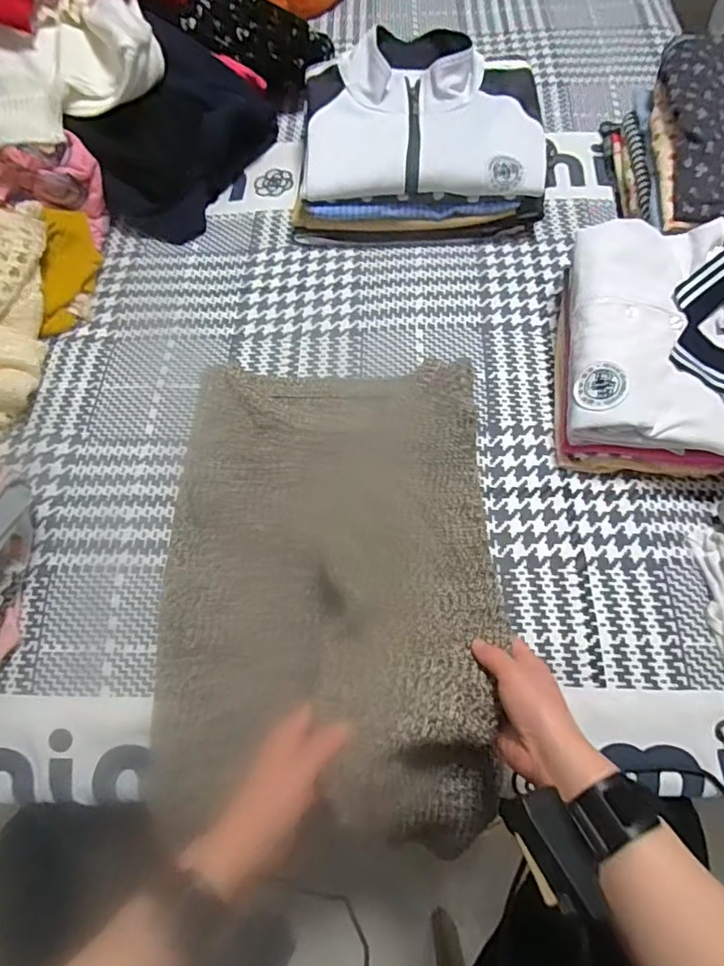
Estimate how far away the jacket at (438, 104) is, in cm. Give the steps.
Endpoints: (306, 115), (541, 115)
Actual size ~ 30.4 cm
Size in the image = 541 - 306 = 235 px
Focal length ~ 540 px
Depth = focal length * actual size / size in the image = 540 * 30.4 / 235 = 69.9 cm
